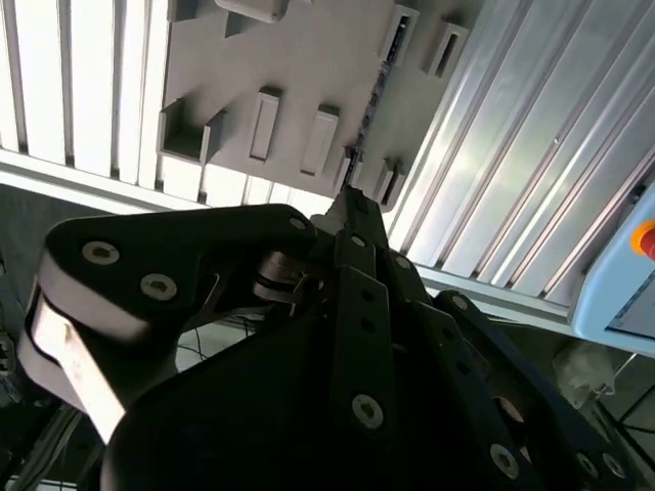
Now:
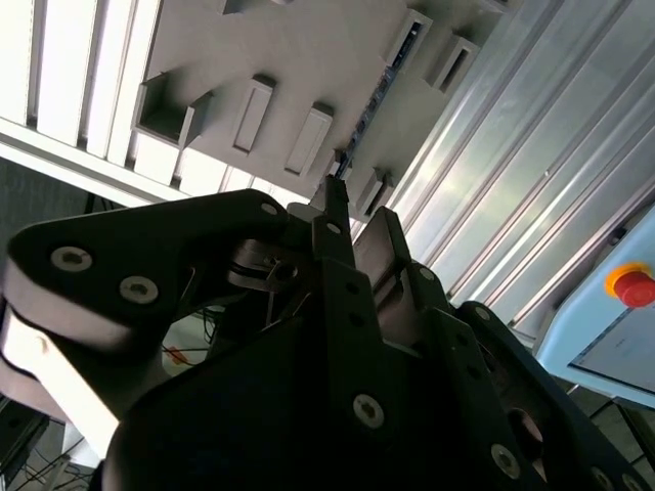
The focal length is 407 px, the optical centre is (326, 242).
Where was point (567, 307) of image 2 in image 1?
[596, 270]
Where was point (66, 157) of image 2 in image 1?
[102, 187]
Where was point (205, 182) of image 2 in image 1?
[228, 193]
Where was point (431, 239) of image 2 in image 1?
[450, 219]
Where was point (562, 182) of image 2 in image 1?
[574, 145]
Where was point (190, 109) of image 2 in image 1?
[207, 128]
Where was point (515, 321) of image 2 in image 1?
[546, 291]
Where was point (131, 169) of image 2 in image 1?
[161, 190]
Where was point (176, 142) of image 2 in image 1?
[198, 160]
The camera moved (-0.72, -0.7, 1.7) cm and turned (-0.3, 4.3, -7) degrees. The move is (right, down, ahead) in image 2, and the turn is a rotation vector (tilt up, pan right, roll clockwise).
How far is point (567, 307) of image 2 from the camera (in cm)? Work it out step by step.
Same point in image 1: (596, 270)
Lens distortion: small
Without the rotation = (596, 270) rotated by (0.3, -4.3, 7) degrees = (549, 296)
Shift in x = 549 − 567 = -18 px
Pixels from centre = 549 − 326 = 223 px
Depth = (focal length × move right − pixels from centre × move ahead) / shift = (407 × (-0.72) − 223 × 1.7) / (-18) = (-293.04 − 379.1) / (-18) = -672.14 / (-18) = 37.3 cm
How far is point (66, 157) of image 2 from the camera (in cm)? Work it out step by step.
Same point in image 1: (102, 187)
Lens distortion: small
Without the rotation = (102, 187) rotated by (0.3, -4.3, 7) degrees = (69, 152)
Shift in y = 152 − 157 = -5 px, too small to triangulate
Depth by eye ≈ 33.9 cm
